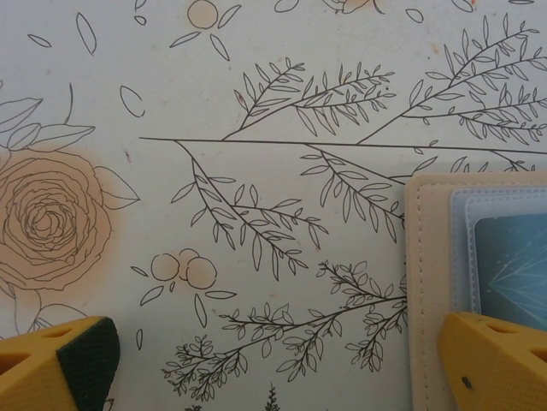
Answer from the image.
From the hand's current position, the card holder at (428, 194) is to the right.
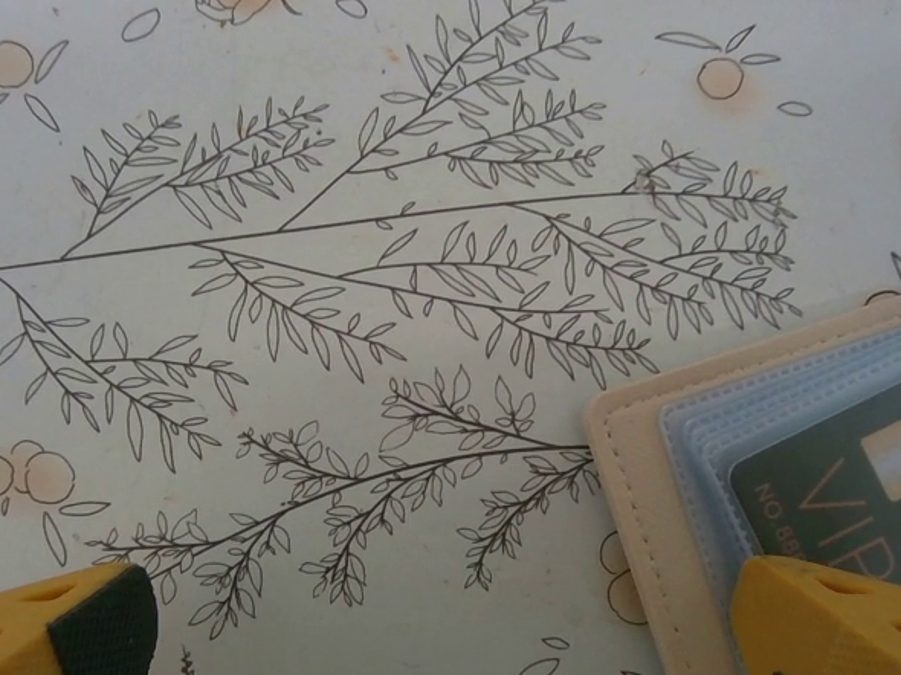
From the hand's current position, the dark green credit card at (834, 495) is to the right.
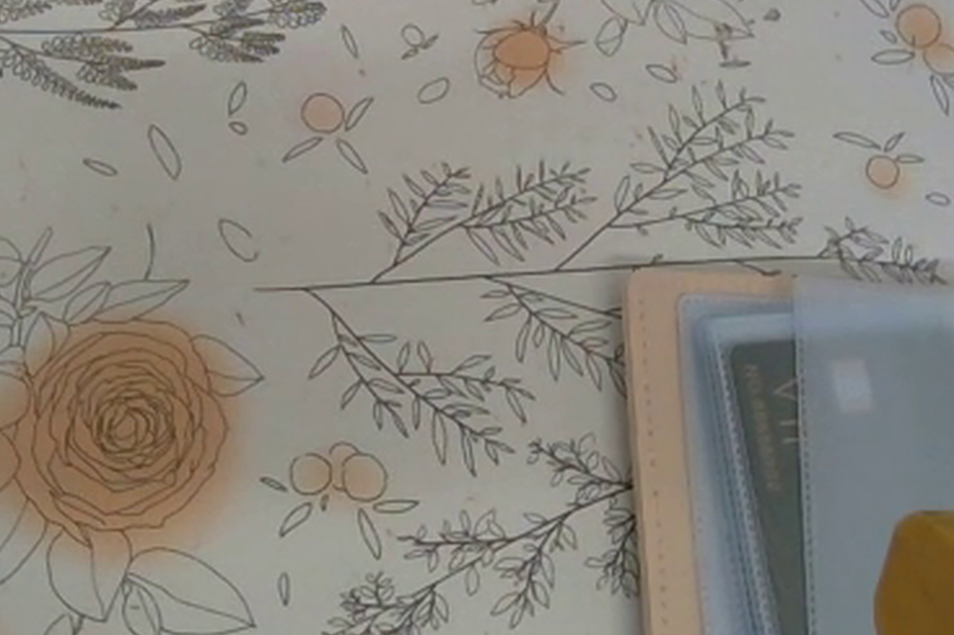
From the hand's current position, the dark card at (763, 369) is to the right.
